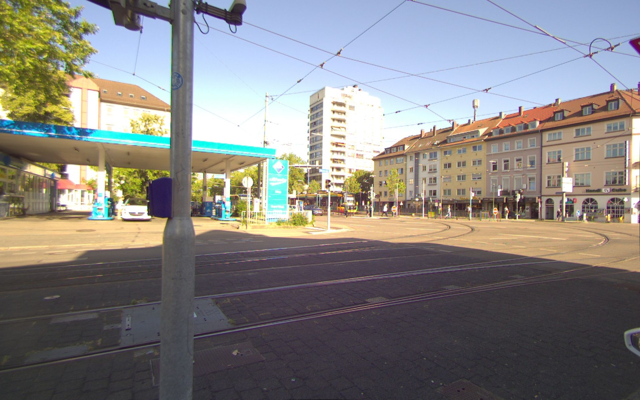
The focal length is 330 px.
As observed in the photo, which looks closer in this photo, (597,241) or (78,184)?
(597,241)

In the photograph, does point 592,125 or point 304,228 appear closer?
point 304,228

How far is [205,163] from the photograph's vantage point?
30.9m

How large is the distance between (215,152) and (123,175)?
33.2m

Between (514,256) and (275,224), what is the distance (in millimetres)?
12599

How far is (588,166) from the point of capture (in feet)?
161

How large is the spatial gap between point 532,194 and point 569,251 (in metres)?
52.6

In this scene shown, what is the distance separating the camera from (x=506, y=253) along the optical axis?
363 inches

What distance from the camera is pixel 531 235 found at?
49.7ft

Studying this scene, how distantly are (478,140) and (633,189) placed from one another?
2507 cm

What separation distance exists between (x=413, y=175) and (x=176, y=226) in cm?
6906

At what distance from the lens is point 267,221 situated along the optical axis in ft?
61.0

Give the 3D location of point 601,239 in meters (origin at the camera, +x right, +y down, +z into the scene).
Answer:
(12.02, 1.52, 14.12)

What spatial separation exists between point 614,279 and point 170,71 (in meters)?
8.20

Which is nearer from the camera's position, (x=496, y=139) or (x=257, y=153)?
(x=257, y=153)

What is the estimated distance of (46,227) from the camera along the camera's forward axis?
14891mm

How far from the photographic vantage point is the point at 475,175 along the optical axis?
65271mm

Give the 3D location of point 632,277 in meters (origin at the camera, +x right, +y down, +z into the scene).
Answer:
(6.18, 1.43, 6.55)

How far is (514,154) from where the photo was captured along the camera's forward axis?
5847cm

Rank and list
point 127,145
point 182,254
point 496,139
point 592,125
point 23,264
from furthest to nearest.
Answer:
point 496,139 → point 592,125 → point 127,145 → point 182,254 → point 23,264

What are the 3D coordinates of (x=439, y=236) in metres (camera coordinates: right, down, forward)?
(5.25, 1.44, 14.66)

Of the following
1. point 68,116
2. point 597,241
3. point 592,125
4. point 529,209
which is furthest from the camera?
point 529,209

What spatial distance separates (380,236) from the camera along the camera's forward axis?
13.8m
